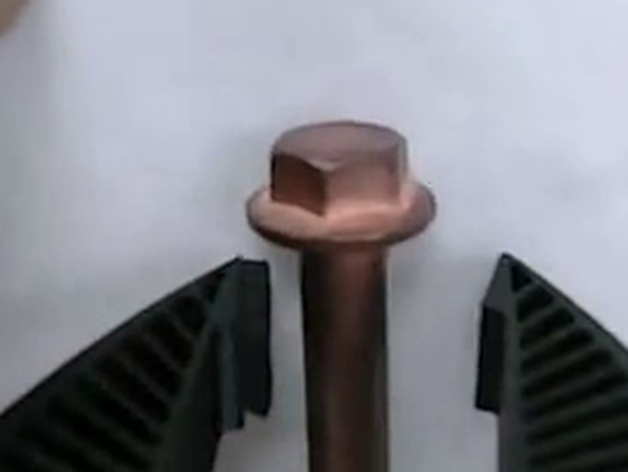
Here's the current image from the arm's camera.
pixel <42, 282> distance to camera: 0.129 meters.
Euclidean distance pixel <564, 307> to pixel <100, 210>: 0.055 meters.
nearer of pixel <286, 351> and pixel <550, 413>: Pixel <550, 413>.
pixel <348, 401> camera range: 0.115 meters.
pixel <100, 210> range from camera: 0.125 meters.
sensor-to-pixel <564, 307> distance: 0.115 meters.
